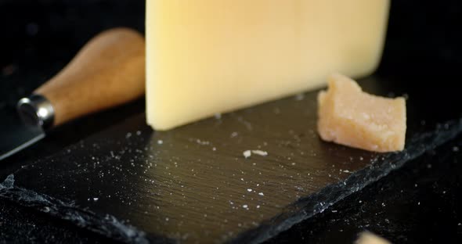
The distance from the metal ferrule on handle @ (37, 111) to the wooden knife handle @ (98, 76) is 0.03 m.
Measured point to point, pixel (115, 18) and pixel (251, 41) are 0.18 m apart.
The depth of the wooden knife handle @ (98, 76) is 0.47 m.
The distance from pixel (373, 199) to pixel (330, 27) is 0.11 m.
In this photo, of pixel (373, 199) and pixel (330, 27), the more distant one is pixel (330, 27).
